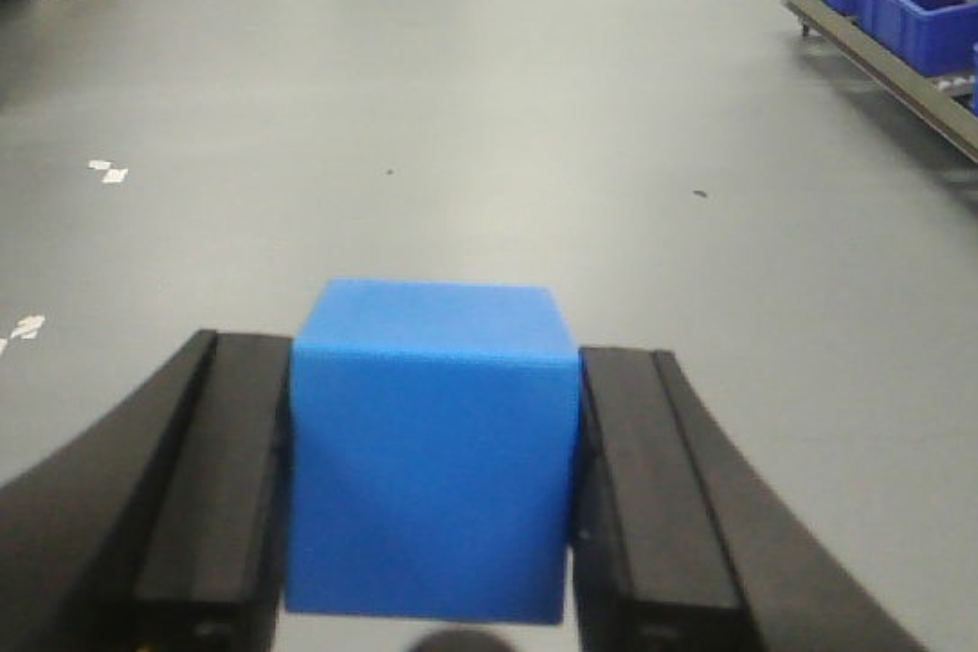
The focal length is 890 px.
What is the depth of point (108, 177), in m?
2.167
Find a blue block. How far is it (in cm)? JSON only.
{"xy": [438, 391], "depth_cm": 10.1}
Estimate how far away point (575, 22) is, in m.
2.899
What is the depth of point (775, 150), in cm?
214.1
